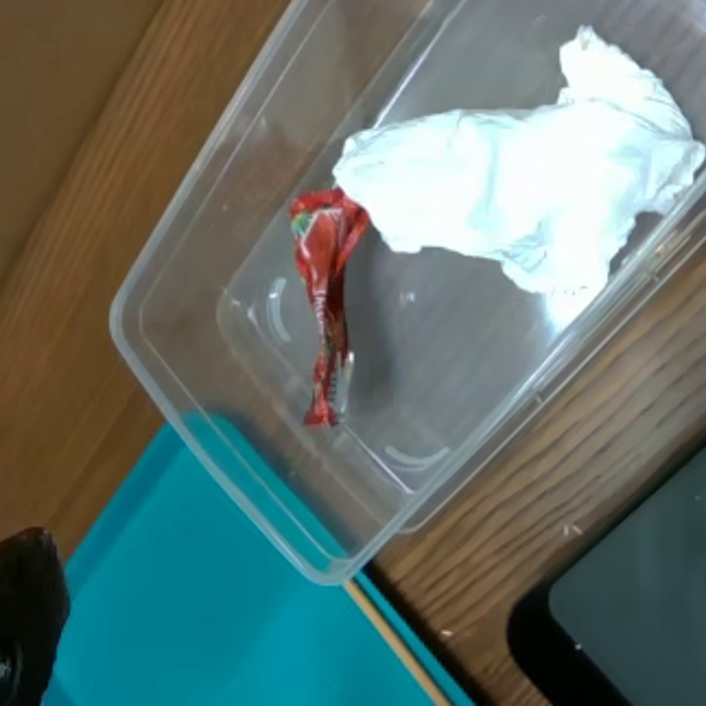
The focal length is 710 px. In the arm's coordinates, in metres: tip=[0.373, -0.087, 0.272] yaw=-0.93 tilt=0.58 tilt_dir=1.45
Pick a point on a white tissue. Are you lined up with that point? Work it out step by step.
White tissue: at (516, 189)
Going straight down, the gripper lands at: (648, 358)
Error right in the image ≈ -0.058 m
Error up in the image ≈ 0.082 m
Image right, in the arm's axes = (cos(yaw), sin(yaw)) = (cos(-0.93), sin(-0.93)) = (0.598, -0.802)
Image up, in the arm's axes = (-sin(yaw), cos(yaw)) = (0.802, 0.598)
Move = error right · image right + error up · image up = -0.058 · (0.598, -0.802) + 0.082 · (0.802, 0.598) = (0.031, 0.096) m
Goal = tip + move = (0.373, -0.087) + (0.031, 0.096) = (0.404, 0.009) m
Length of the move = √(0.031² + 0.096²) = 0.101 m
Lined up (within 0.02 m)? 0.101 ≥ 0.02, so no
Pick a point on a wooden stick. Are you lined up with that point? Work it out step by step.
Wooden stick: at (374, 619)
Going straight down, the gripper lands at: (648, 358)
Error right in the image ≈ -0.151 m
Error up in the image ≈ -0.163 m
Image right, in the arm's axes = (cos(yaw), sin(yaw)) = (cos(-0.93), sin(-0.93)) = (0.598, -0.802)
Image up, in the arm's axes = (-sin(yaw), cos(yaw)) = (0.802, 0.598)
Move = error right · image right + error up · image up = -0.151 · (0.598, -0.802) + (-0.163) · (0.802, 0.598) = (-0.221, 0.024) m
Goal = tip + move = (0.373, -0.087) + (-0.221, 0.024) = (0.152, -0.063) m
Length of the move = √((-0.221)² + 0.024²) = 0.222 m
Lined up (within 0.02 m)? 0.222 ≥ 0.02, so no
